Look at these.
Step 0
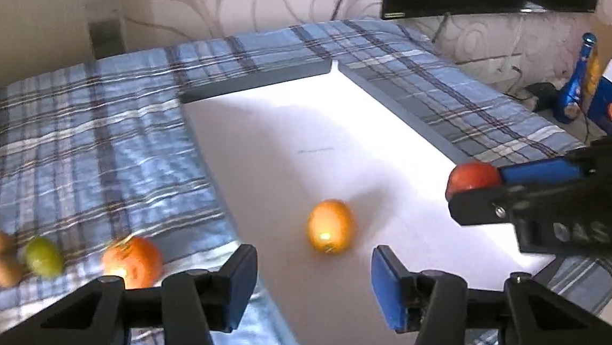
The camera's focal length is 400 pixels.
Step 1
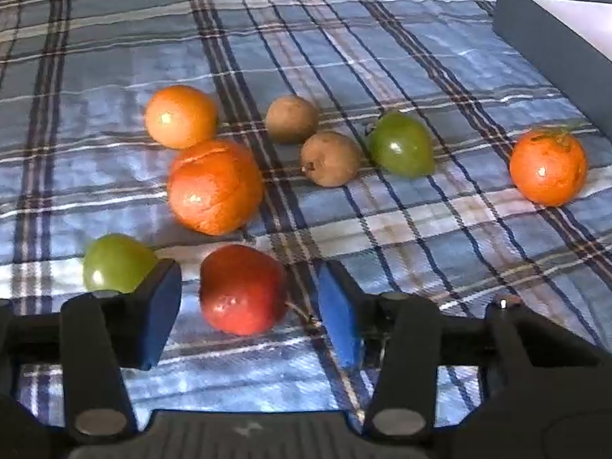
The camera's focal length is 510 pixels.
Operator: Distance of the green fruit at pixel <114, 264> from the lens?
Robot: around 16.8 centimetres
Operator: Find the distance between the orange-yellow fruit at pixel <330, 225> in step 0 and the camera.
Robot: around 24.8 centimetres
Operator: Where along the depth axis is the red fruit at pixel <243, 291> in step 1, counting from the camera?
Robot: around 13.3 centimetres
